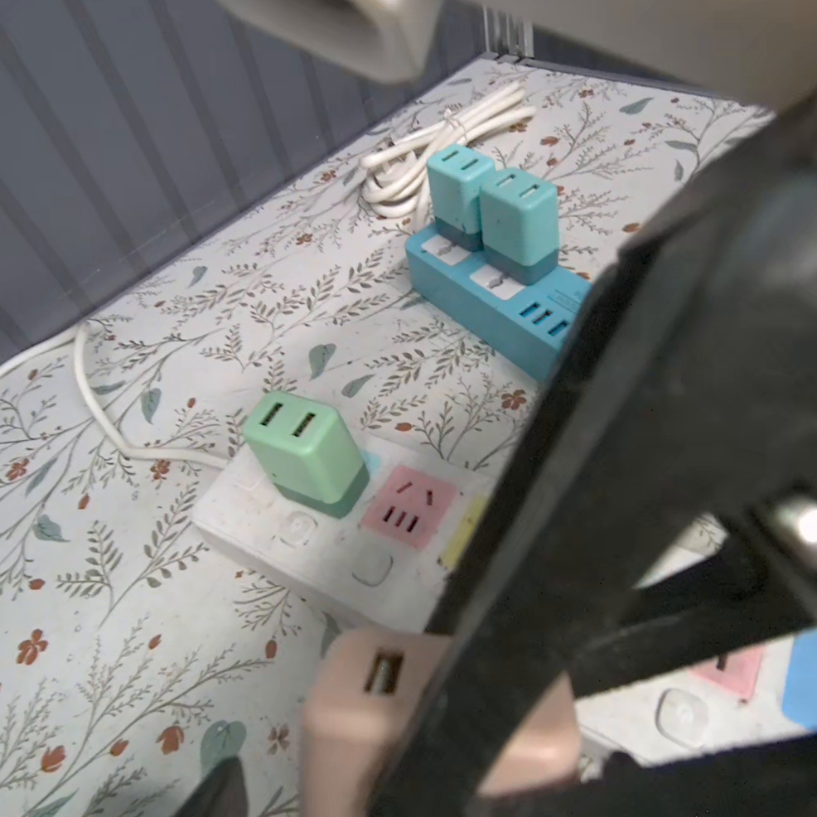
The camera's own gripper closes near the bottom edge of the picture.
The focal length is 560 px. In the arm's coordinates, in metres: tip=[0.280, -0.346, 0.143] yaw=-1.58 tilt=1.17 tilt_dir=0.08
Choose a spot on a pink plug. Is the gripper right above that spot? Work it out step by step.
Pink plug: pixel (358, 746)
Going straight down, the gripper lands at: (418, 790)
Gap right in the image ≈ -0.003 m
Gap up in the image ≈ 0.000 m
Image right, in the arm's axes = (cos(yaw), sin(yaw)) = (cos(-1.58), sin(-1.58)) = (-0.009, -1.000)
Image up, in the arm's axes = (-sin(yaw), cos(yaw)) = (1.000, -0.009)
Move = gap right · image right + gap up · image up = -0.003 · (-0.009, -1.000) + 0.000 · (1.000, -0.009) = (0.000, 0.003) m
Target = tip + move = (0.280, -0.346) + (0.000, 0.003) = (0.280, -0.343) m
Length of the move = √(0.000² + 0.003²) = 0.003 m
Lined up (within 0.02 m)? 0.003 < 0.02, so yes
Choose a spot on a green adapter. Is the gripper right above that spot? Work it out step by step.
Green adapter: pixel (306, 452)
Going straight down, the gripper lands at: (418, 790)
Gap right in the image ≈ -0.055 m
Gap up in the image ≈ 0.123 m
Image right, in the arm's axes = (cos(yaw), sin(yaw)) = (cos(-1.58), sin(-1.58)) = (-0.009, -1.000)
Image up, in the arm's axes = (-sin(yaw), cos(yaw)) = (1.000, -0.009)
Move = gap right · image right + gap up · image up = -0.055 · (-0.009, -1.000) + 0.123 · (1.000, -0.009) = (0.123, 0.054) m
Target = tip + move = (0.280, -0.346) + (0.123, 0.054) = (0.403, -0.292) m
Length of the move = √(0.123² + 0.054²) = 0.134 m
Lined up (within 0.02 m)? 0.134 ≥ 0.02, so no
